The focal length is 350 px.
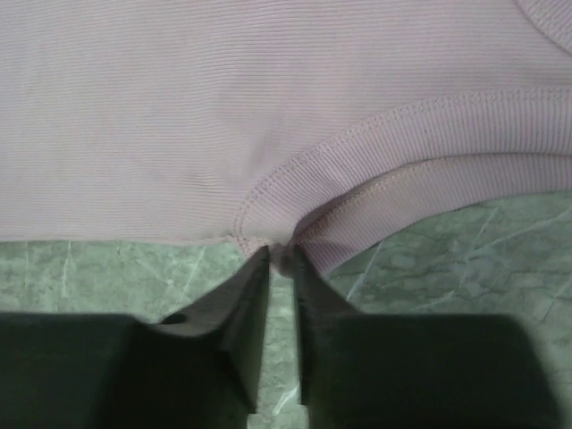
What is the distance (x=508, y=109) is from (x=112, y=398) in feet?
0.493

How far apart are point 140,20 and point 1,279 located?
18.9 cm

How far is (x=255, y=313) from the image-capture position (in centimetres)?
10.0

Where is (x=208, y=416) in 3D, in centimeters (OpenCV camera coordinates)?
(-1.5, 3.6, 6.2)

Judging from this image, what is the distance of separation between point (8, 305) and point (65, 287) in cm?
5.3

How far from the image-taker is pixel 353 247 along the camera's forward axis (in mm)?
157

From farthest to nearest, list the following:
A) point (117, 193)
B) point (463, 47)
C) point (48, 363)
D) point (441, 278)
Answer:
point (117, 193) > point (441, 278) > point (463, 47) > point (48, 363)

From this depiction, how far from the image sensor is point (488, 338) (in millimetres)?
32

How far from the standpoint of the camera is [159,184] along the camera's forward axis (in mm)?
177

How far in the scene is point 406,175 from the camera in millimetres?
148

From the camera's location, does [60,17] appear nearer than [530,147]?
No

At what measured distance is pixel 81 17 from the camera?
16.9cm

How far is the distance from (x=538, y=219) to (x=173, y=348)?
0.501ft

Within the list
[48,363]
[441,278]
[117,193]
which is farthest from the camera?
[117,193]

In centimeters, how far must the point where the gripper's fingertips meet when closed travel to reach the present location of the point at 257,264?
3.0

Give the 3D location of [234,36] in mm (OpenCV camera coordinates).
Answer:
(-25, -77, 151)

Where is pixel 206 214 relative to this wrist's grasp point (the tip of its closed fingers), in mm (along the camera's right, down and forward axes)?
(-38, -18, 25)

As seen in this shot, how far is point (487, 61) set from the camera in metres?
0.132

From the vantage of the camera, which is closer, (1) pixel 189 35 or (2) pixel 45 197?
(1) pixel 189 35

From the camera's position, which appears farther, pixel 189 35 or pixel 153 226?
pixel 153 226

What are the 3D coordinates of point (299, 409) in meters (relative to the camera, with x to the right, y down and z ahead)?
(0.004, 0.109, 0.192)

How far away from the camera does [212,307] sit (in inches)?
3.30

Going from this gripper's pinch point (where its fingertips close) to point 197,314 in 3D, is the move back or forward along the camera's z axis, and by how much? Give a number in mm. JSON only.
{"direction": "back", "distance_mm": 70}

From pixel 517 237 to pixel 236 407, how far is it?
0.433 ft

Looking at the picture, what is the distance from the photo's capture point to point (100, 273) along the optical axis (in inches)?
8.06

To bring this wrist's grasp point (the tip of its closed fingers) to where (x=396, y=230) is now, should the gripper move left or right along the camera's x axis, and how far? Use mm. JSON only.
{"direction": "right", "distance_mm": 51}

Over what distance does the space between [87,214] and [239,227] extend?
93mm
